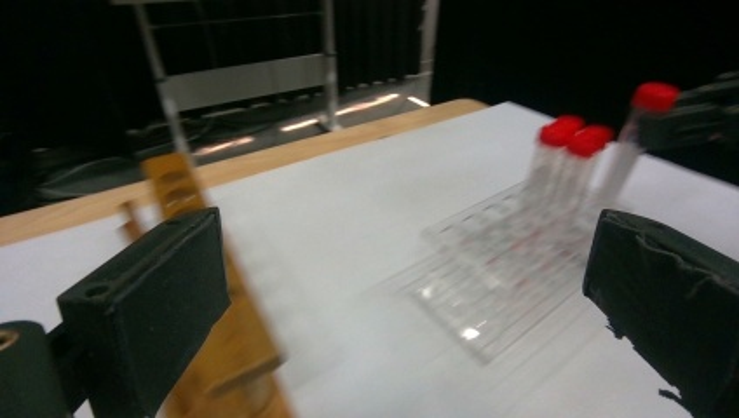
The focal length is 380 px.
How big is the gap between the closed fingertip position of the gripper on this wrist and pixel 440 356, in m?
0.191

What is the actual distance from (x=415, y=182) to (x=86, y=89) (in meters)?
1.496

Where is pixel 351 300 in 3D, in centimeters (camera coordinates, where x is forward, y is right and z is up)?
(31.2, -1.5, -7.5)

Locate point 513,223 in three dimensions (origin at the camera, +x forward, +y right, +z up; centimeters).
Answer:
(28.4, 10.8, -1.1)

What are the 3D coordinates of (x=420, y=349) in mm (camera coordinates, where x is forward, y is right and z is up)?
(276, 37, -102)

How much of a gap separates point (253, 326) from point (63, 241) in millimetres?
302

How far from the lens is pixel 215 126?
2019 mm

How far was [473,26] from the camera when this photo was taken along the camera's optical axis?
57.17 inches

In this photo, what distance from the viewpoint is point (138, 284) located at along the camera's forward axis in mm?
62

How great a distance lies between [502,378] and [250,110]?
2210mm

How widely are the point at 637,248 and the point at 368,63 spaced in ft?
8.477

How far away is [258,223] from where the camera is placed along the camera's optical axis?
0.393 metres

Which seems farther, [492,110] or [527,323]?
[492,110]

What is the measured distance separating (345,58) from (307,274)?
2267 mm

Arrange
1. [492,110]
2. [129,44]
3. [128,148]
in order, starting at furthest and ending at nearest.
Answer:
[129,44] → [128,148] → [492,110]

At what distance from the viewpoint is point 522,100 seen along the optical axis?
4.622 ft

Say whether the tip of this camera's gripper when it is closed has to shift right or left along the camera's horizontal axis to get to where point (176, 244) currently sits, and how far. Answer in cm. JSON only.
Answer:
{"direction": "left", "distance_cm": 4.7}

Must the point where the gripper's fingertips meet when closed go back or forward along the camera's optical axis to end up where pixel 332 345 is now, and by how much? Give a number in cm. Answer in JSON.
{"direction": "forward", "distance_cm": 16.4}

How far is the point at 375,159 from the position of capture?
0.505 m

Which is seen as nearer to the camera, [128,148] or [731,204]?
[731,204]

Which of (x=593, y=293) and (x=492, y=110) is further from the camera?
(x=492, y=110)

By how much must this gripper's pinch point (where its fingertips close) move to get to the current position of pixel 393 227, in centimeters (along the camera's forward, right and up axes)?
(27.7, 1.4, -1.0)

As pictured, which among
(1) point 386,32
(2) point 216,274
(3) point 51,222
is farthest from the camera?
(1) point 386,32

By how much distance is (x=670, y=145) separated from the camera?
0.813 ft

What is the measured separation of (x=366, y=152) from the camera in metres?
0.523

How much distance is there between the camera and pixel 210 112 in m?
2.118

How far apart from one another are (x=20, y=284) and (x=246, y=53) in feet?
6.240
